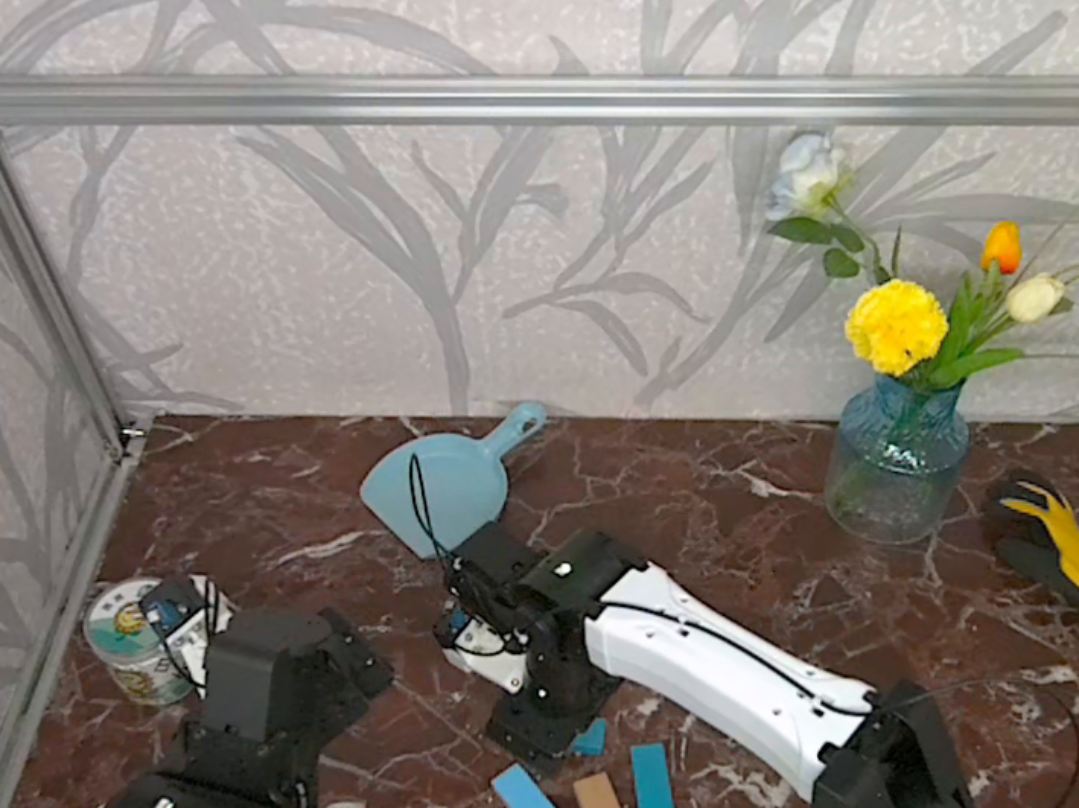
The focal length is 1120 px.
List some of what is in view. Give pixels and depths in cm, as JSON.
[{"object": "yellow and orange artificial flowers", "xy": [926, 306], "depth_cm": 88.7}]
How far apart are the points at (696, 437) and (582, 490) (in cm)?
14.8
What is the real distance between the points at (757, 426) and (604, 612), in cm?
58.7
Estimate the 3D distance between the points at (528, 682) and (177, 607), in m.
0.26
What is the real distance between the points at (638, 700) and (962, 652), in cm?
31.0
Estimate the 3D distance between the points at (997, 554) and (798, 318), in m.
0.32
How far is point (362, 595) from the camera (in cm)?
109.6
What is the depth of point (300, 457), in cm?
121.2
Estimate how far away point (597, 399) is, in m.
1.25
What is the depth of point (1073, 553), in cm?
106.7
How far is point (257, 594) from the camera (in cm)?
110.0
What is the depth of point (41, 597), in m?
1.15
